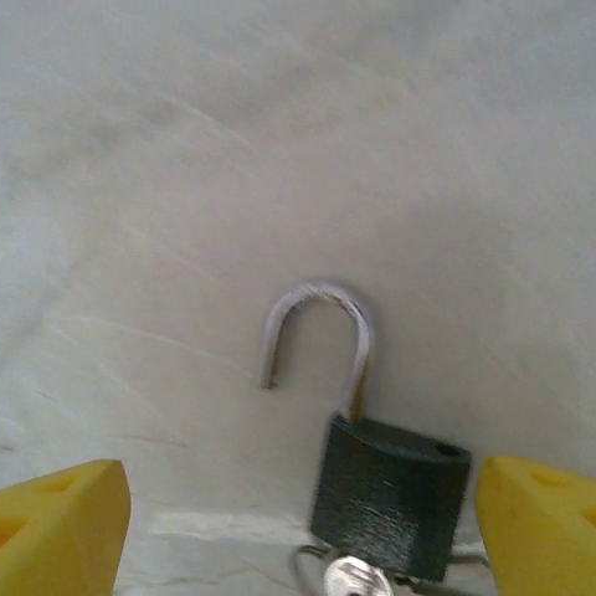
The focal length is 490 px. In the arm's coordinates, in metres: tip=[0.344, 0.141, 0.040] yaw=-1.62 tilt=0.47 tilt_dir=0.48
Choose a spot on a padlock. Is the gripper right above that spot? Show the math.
Padlock: pixel (391, 484)
Where the gripper would land: (322, 447)
Offset right in the picture: about 0.015 m
Offset up in the picture: about -0.006 m
Picture right, in the arm's axes = (cos(yaw), sin(yaw)) = (cos(-1.62), sin(-1.62)) = (-0.049, -0.999)
Picture up, in the arm's axes = (-sin(yaw), cos(yaw)) = (0.999, -0.049)
Move = offset right * picture right + offset up * picture up = 0.015 * (-0.049, -0.999) + (-0.006) * (0.999, -0.049) = (-0.007, -0.015) m
New position = tip + move = (0.344, 0.141) + (-0.007, -0.015) = (0.337, 0.126) m
Distance to move = sqrt((-0.007)^2 + (-0.015)^2) = 0.017 m
Lined up (within 0.02 m)? 0.017 < 0.02, so yes
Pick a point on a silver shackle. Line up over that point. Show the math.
Silver shackle: pixel (325, 291)
Where the gripper would land: (322, 447)
Offset right in the picture: about -0.001 m
Offset up in the picture: about 0.036 m
Picture right, in the arm's axes = (cos(yaw), sin(yaw)) = (cos(-1.62), sin(-1.62)) = (-0.049, -0.999)
Picture up, in the arm's axes = (-sin(yaw), cos(yaw)) = (0.999, -0.049)
Move = offset right * picture right + offset up * picture up = -0.001 * (-0.049, -0.999) + 0.036 * (0.999, -0.049) = (0.036, -0.001) m
New position = tip + move = (0.344, 0.141) + (0.036, -0.001) = (0.380, 0.140) m
Distance to move = sqrt(0.036^2 + (-0.001)^2) = 0.036 m
Already lined up (within 0.02 m)? 0.036 >= 0.02, so no
